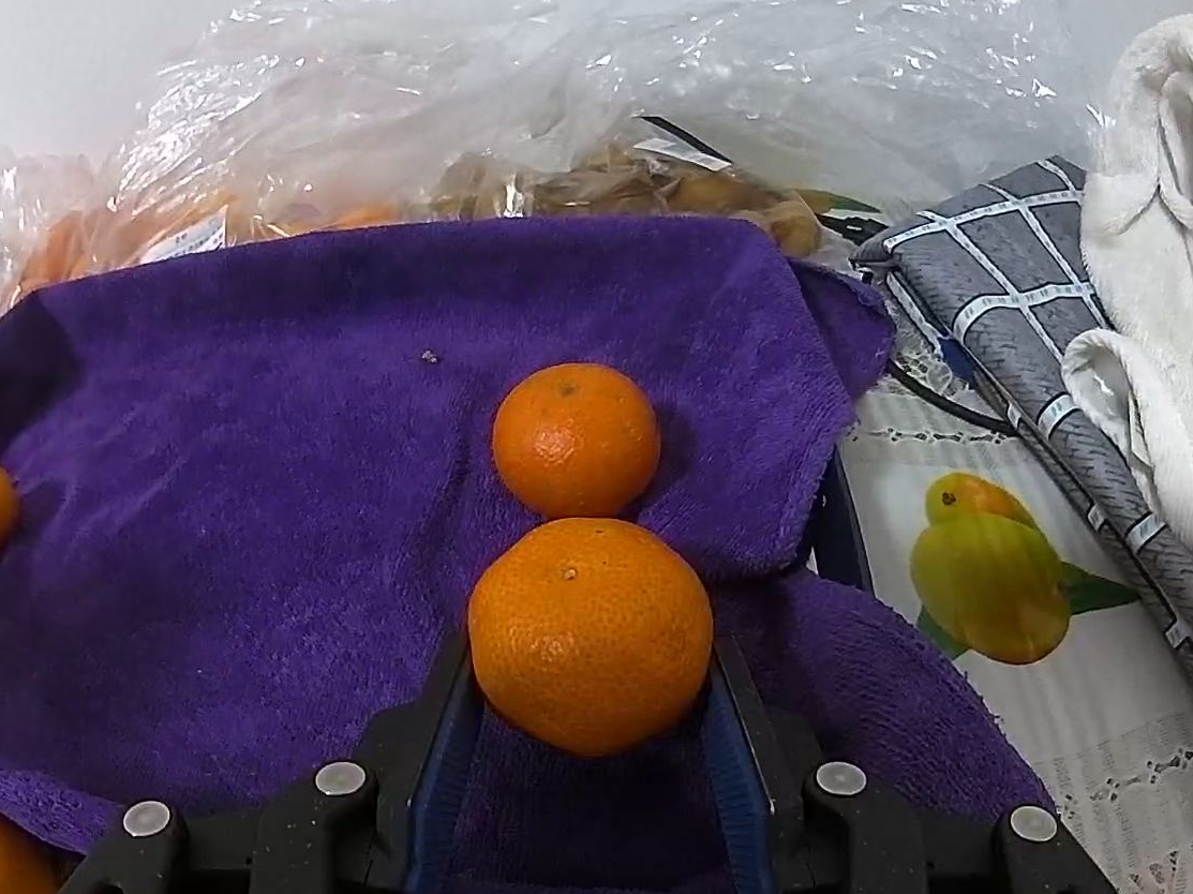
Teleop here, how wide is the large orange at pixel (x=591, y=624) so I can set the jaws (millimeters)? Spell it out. thirty-nine millimetres
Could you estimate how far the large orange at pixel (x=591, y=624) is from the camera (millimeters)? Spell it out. ninety-six millimetres
